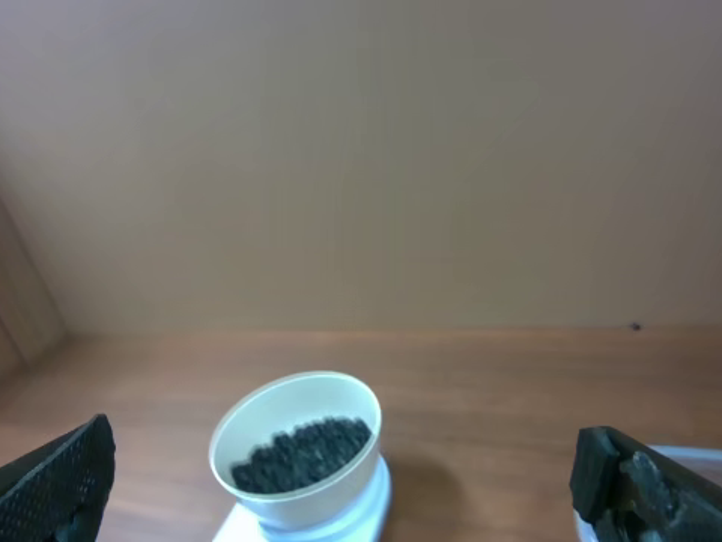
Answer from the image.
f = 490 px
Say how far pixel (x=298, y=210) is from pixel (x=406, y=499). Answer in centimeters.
43.3
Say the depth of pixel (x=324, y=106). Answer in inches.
25.8
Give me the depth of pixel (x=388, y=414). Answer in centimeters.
60.8
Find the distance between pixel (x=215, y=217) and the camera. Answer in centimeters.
79.9
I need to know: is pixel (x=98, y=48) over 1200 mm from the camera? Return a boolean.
False
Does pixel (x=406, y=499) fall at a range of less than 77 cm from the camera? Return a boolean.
True
